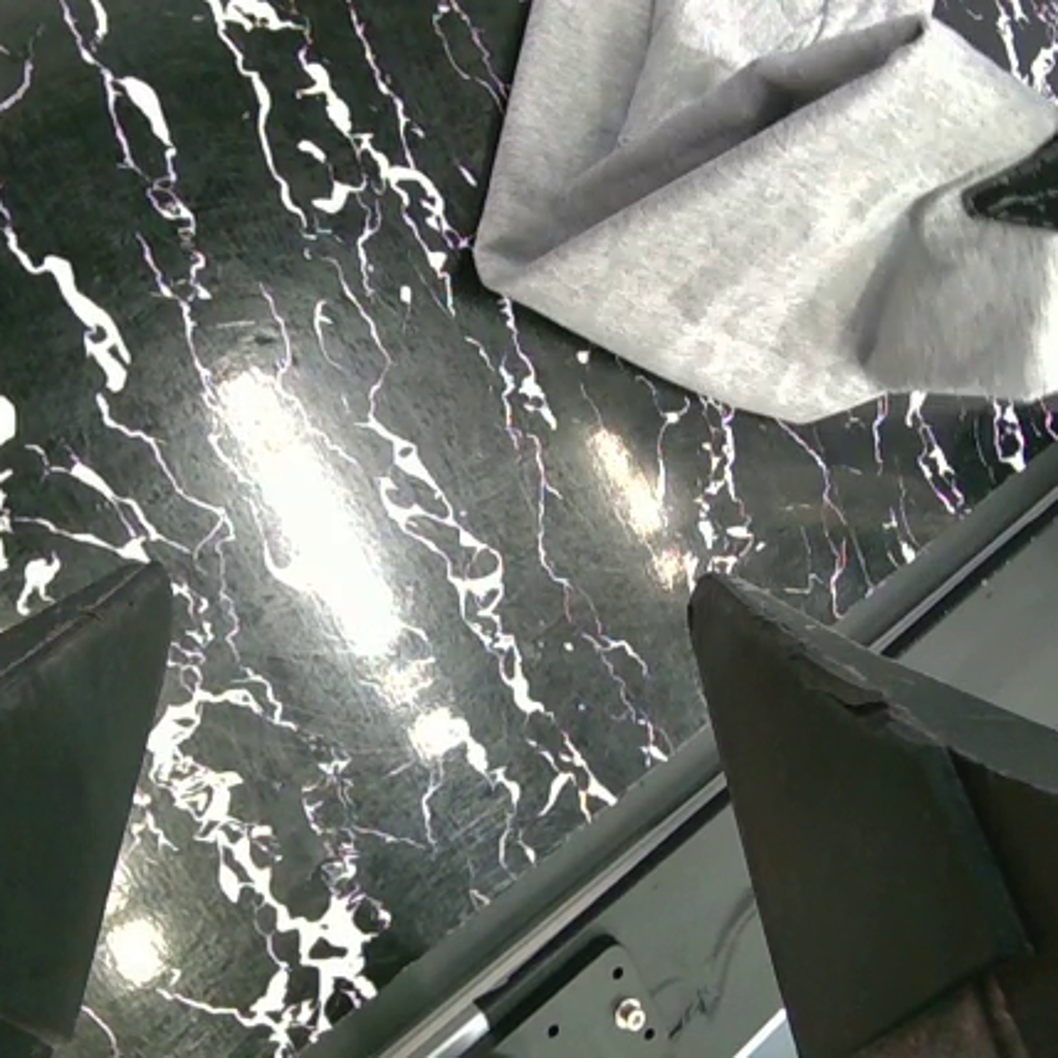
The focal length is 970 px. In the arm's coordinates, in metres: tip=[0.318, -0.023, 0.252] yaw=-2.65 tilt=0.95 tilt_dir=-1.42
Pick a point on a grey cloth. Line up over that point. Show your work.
Grey cloth: at (745, 142)
Where the gripper would land: (174, 525)
Offset right in the picture: about 0.183 m
Offset up in the picture: about 0.143 m
Picture right, in the arm's axes = (cos(yaw), sin(yaw)) = (cos(-2.65), sin(-2.65)) = (-0.882, -0.472)
Picture up, in the arm's axes = (-sin(yaw), cos(yaw)) = (0.472, -0.882)
Move = offset right * picture right + offset up * picture up = 0.183 * (-0.882, -0.472) + 0.143 * (0.472, -0.882) = (-0.094, -0.213) m
Target = tip + move = (0.318, -0.023) + (-0.094, -0.213) = (0.224, -0.236) m
Distance to move = sqrt((-0.094)^2 + (-0.213)^2) = 0.233 m
Lined up already (within 0.02 m)? 0.233 >= 0.02, so no
